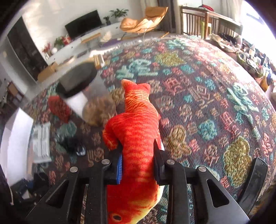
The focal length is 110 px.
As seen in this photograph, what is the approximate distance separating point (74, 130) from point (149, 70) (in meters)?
0.267

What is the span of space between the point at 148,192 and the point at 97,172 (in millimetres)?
46

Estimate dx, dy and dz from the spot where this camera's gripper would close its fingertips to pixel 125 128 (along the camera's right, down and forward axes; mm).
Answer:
(-12, -23, -25)

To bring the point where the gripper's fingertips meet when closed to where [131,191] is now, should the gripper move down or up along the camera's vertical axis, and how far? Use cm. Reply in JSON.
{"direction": "down", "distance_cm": 2.6}

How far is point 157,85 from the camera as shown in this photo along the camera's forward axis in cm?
25.8

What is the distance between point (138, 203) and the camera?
6.5 centimetres

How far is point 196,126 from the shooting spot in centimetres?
18.3

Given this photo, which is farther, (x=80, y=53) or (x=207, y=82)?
(x=80, y=53)

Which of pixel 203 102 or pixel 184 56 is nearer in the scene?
pixel 203 102

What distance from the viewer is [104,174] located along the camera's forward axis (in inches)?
2.61

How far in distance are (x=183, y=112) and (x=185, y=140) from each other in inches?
2.36

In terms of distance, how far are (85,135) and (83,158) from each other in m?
0.056

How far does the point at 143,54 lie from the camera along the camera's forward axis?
35.9 cm

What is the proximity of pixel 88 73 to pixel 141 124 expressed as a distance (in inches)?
4.43

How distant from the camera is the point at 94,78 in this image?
0.155 meters

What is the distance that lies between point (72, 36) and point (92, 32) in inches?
21.41

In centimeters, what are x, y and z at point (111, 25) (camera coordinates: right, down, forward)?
(-59.4, -208.6, 179.8)

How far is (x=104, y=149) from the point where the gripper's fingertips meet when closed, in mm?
98

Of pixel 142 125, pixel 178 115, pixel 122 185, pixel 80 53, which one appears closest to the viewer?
pixel 122 185

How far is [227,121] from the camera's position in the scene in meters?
0.169

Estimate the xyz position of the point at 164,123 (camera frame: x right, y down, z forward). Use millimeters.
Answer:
(52, 17, 198)

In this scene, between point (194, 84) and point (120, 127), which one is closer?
point (120, 127)

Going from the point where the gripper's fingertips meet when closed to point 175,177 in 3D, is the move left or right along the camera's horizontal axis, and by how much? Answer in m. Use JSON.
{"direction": "right", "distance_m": 0.025}

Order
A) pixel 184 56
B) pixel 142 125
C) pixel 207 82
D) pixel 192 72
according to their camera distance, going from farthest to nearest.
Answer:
pixel 184 56 > pixel 192 72 > pixel 207 82 > pixel 142 125

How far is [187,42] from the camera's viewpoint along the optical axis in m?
0.375

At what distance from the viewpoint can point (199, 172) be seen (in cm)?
5.9

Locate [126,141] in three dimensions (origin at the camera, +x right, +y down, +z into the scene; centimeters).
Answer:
(-0.9, 2.6, 9.6)
